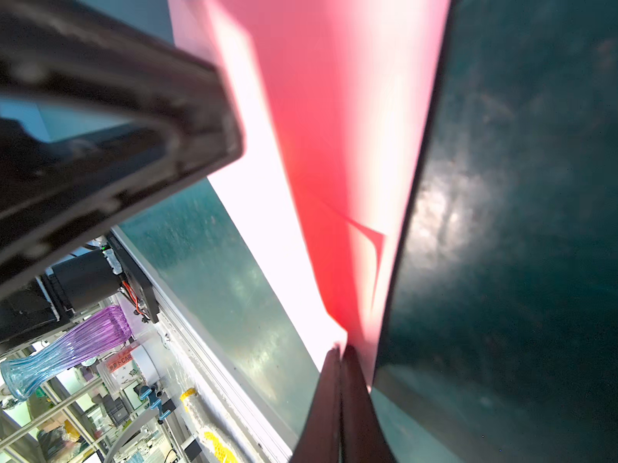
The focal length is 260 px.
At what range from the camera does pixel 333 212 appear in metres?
0.074

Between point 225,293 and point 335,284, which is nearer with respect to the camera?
point 335,284

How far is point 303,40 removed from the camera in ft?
0.179

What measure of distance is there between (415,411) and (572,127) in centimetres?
8.3

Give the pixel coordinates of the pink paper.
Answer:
(323,119)

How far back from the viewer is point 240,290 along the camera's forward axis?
0.145 m

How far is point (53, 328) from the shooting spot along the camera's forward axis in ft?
1.112

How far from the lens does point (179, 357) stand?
0.351 m

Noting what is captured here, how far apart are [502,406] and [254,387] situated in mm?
169

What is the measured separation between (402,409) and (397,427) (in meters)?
0.011

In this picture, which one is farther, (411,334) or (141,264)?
(141,264)

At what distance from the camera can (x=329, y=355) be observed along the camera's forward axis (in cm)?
8.8

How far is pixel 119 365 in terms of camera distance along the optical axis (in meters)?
0.709

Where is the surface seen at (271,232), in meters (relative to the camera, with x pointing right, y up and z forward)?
(-0.014, 0.000, 0.102)

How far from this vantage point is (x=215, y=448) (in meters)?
0.364

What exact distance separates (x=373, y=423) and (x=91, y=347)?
2.851 ft

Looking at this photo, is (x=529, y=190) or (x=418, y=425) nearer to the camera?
(x=529, y=190)

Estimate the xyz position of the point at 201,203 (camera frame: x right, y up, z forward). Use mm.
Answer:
(-54, 14, 139)
